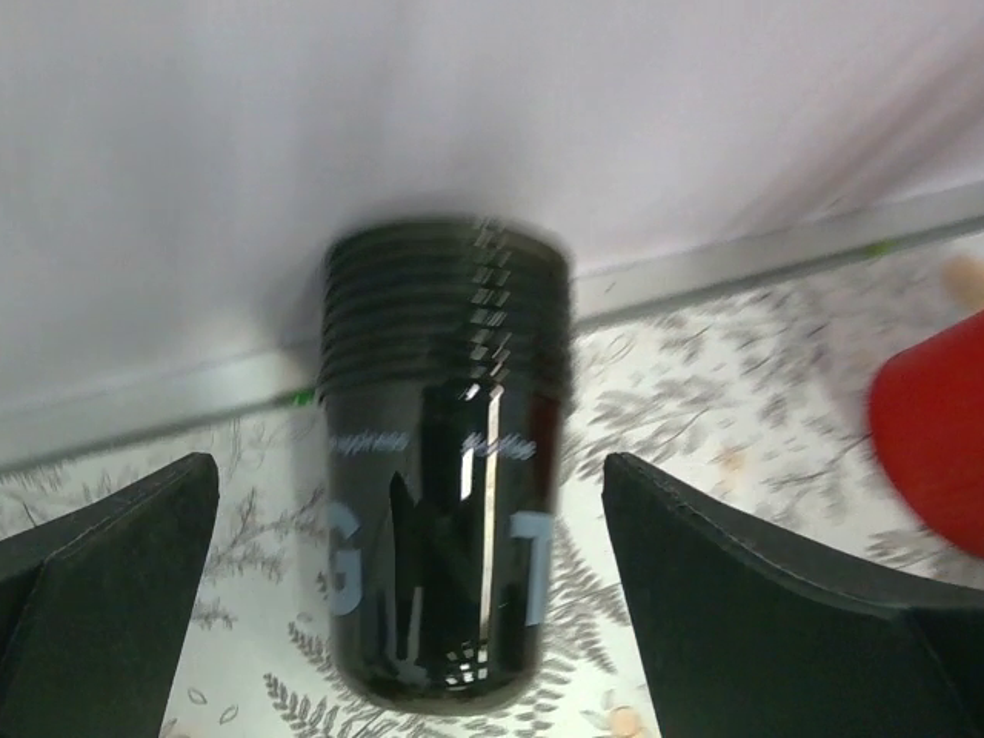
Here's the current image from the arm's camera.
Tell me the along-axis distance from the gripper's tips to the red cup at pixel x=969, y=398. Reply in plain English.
The approach depth from the fingertips to the red cup at pixel x=969, y=398 is about 79 mm.
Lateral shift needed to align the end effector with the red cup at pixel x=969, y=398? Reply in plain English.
Taken left-right from the claw, the red cup at pixel x=969, y=398 is located 219 mm right.
